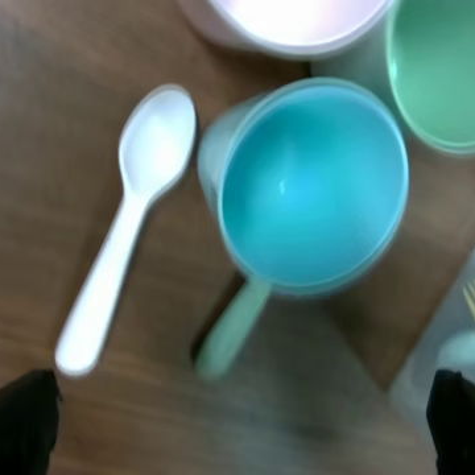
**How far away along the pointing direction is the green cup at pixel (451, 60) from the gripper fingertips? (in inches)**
5.8

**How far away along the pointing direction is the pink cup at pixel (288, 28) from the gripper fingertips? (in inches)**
3.7

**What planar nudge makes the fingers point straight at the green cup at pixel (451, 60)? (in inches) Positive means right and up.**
[3.9, 2.3]

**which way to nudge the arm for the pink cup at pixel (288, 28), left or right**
right

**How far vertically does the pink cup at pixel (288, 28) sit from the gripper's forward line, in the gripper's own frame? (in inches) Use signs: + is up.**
2.9

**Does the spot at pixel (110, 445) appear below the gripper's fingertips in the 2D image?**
yes

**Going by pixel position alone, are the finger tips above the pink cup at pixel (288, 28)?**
no

